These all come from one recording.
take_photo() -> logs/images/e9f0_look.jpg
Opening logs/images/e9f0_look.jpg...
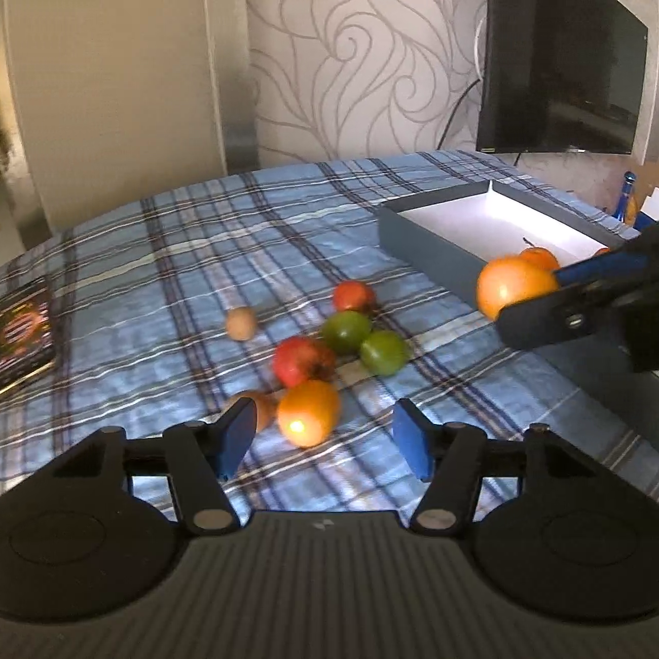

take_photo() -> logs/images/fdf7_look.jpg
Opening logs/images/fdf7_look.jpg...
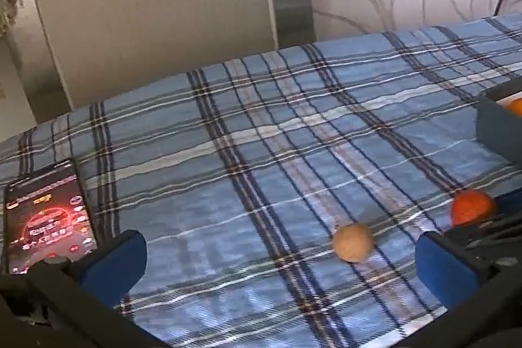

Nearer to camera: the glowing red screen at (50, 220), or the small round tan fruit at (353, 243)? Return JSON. {"estimate": "small round tan fruit"}
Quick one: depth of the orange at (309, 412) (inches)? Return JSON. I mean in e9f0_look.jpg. {"estimate_in": 7}
